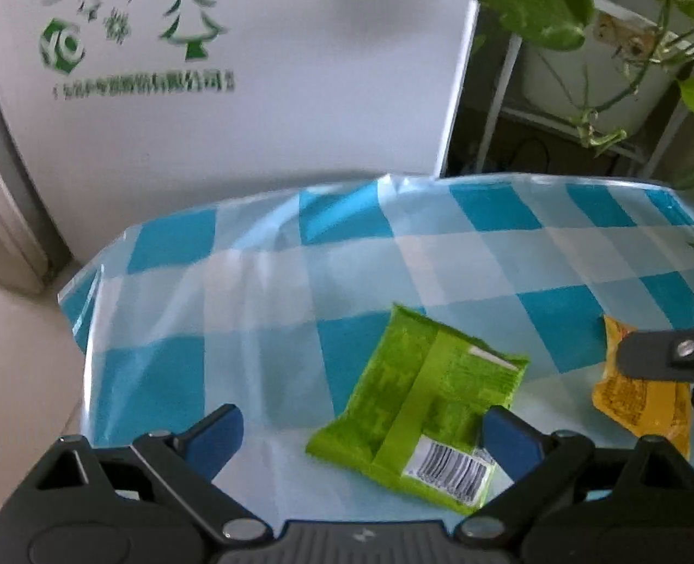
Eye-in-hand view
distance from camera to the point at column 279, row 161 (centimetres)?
30.7
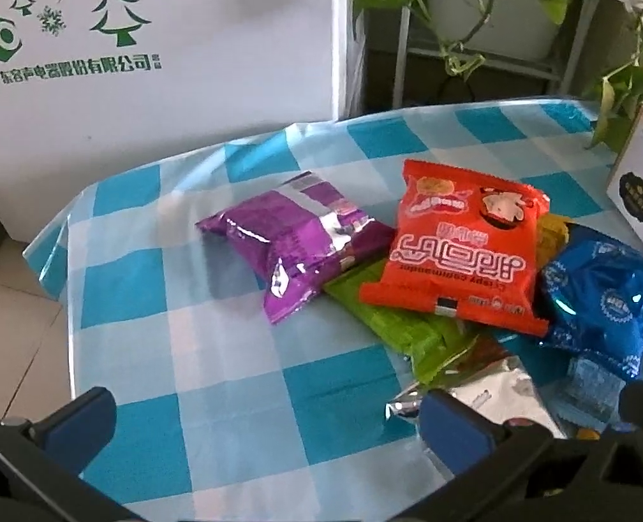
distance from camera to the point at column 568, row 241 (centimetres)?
24.2
